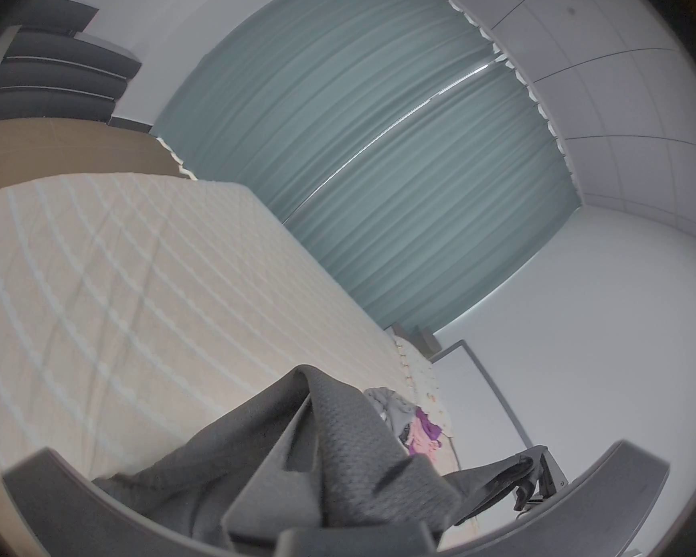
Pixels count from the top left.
Please verify whether the lens is less than 300 centimetres from the point at (250, 122).
[1] Yes
[2] No
[1]

Please verify whether the lens is less than 130 centimetres from the point at (300, 314).
[1] No
[2] Yes
[2]

Please verify whether the lens is less than 20 centimetres from the point at (155, 270).
[1] Yes
[2] No
[2]

Please verify whether the lens is less than 80 centimetres from the point at (385, 357).
[1] No
[2] Yes
[1]

Please verify whether the lens is less than 80 centimetres from the point at (273, 229).
[1] Yes
[2] No
[2]

Please verify whether the lens is less than 300 centimetres from the point at (235, 109).
[1] No
[2] Yes
[2]

What's the depth of the point at (211, 152) in this frame?
[1] 285 centimetres
[2] 608 centimetres
[3] 134 centimetres
[4] 63 centimetres
[3]

